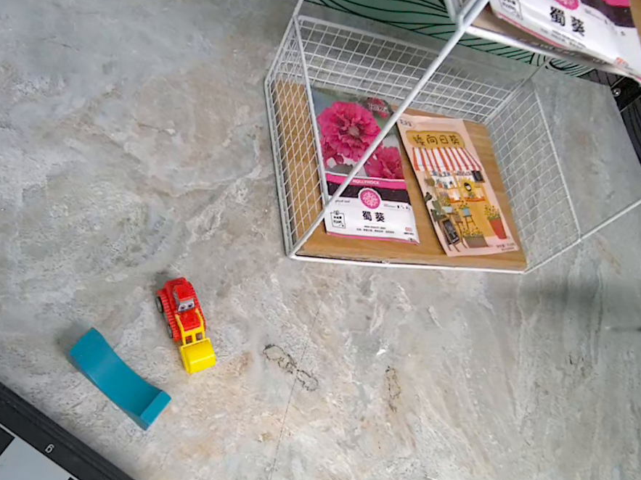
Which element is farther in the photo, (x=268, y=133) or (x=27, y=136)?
(x=268, y=133)

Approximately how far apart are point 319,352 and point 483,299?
0.716 ft

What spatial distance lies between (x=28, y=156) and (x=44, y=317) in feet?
0.439

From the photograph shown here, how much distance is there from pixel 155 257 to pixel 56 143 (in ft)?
0.409

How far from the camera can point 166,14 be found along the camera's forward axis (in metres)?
0.539

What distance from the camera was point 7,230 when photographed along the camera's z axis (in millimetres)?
364

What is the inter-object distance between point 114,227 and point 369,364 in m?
0.258

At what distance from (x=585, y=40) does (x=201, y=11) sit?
40.0 centimetres

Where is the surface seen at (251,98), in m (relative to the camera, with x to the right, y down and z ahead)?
(-0.076, -0.135, 0.540)

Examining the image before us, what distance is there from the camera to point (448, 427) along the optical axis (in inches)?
18.27

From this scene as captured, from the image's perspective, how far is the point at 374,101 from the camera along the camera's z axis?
2.019 ft

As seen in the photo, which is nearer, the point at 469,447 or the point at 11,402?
the point at 11,402

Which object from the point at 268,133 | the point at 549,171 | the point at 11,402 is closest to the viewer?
the point at 11,402

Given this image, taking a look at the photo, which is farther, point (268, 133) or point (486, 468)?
point (268, 133)

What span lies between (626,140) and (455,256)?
1.547 feet

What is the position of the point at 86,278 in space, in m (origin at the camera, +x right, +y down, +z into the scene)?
(-0.187, 0.029, 0.374)

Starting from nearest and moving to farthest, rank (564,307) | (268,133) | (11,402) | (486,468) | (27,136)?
(11,402) < (27,136) < (486,468) < (268,133) < (564,307)

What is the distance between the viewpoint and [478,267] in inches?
22.35

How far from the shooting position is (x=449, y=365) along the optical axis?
50.0 cm

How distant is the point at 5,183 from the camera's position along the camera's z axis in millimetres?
380

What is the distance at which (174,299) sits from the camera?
37.5 cm

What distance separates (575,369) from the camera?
0.575 metres

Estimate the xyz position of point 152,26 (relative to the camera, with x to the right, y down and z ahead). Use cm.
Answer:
(-17.5, -19.9, 52.3)
